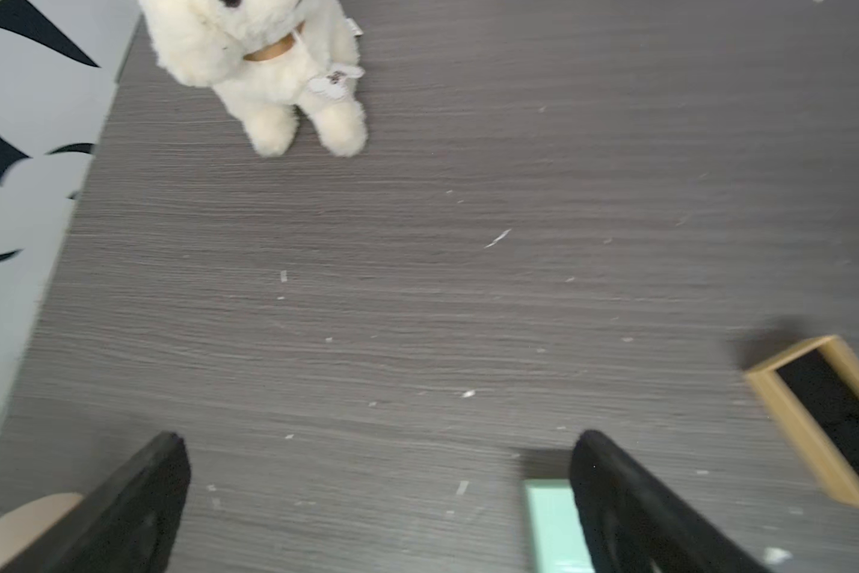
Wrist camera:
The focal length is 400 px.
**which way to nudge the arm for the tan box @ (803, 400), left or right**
My answer: right.

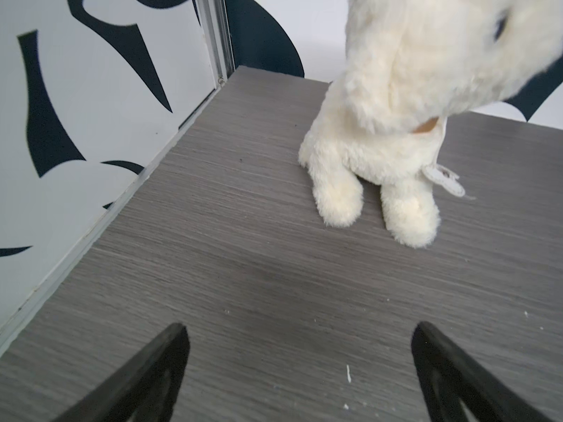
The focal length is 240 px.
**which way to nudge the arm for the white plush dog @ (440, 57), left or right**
My answer: right.

